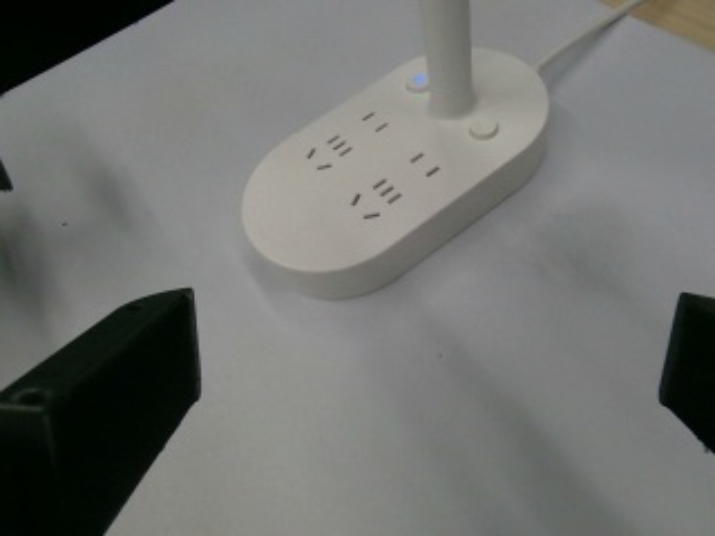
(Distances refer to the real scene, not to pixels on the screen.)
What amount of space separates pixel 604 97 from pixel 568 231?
0.10m

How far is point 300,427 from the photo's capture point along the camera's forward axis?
0.729 feet

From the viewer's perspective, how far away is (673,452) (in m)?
0.18

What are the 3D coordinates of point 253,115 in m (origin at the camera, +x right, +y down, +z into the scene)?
(-0.071, -0.106, 0.338)

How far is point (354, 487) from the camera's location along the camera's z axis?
0.669 ft

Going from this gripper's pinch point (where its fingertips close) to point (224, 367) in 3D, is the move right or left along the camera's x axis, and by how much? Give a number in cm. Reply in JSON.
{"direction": "left", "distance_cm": 8.0}

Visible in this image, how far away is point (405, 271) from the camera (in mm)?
248

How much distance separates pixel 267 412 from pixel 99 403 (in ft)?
0.56

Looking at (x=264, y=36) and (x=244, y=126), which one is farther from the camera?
(x=264, y=36)

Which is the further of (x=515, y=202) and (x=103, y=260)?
(x=103, y=260)

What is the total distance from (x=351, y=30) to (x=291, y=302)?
8.82 inches

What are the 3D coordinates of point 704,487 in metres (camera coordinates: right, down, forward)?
(0.129, 0.082, 0.173)

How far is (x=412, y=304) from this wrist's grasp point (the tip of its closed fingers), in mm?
128

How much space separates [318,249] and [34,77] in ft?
1.35

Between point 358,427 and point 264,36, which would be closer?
point 358,427

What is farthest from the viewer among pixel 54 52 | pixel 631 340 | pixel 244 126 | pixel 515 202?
pixel 54 52

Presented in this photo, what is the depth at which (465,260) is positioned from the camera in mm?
244

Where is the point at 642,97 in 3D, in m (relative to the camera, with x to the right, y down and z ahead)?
(0.163, -0.098, 0.269)

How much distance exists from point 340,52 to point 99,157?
0.619ft

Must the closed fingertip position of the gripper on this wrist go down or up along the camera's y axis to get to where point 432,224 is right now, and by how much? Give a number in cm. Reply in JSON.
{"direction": "up", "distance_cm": 2.9}

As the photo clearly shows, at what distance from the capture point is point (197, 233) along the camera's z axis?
0.970 feet

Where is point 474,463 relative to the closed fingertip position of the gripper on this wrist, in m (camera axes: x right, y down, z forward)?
(0.035, 0.072, 0.085)

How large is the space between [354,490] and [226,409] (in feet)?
0.24

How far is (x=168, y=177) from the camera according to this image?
326 millimetres

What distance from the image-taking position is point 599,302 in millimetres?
217

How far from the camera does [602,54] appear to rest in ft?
0.96

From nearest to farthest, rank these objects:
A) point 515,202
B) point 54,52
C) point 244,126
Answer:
1. point 515,202
2. point 244,126
3. point 54,52
